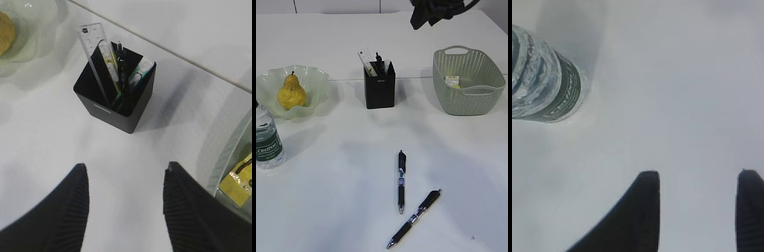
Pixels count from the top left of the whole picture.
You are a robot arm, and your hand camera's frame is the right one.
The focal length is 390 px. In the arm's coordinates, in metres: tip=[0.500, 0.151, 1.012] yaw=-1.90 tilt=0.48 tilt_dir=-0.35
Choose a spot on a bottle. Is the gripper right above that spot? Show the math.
Bottle: pixel (514, 75)
Spot straight below the gripper: (690, 160)
Error right in the image ≈ -0.110 m
Error up in the image ≈ 0.056 m
Image right, in the arm's axes = (cos(yaw), sin(yaw)) = (cos(-1.90), sin(-1.90)) = (-0.323, -0.946)
Image up, in the arm's axes = (-sin(yaw), cos(yaw)) = (0.946, -0.323)
Move = error right × image right + error up × image up = -0.110 × (-0.323, -0.946) + 0.056 × (0.946, -0.323) = (0.089, 0.086) m
Goal = tip + move = (0.500, 0.151) + (0.089, 0.086) = (0.589, 0.237) m
Distance to move = √(0.089² + 0.086²) = 0.124 m
Lined up (within 0.02 m)? 0.124 ≥ 0.02, so no
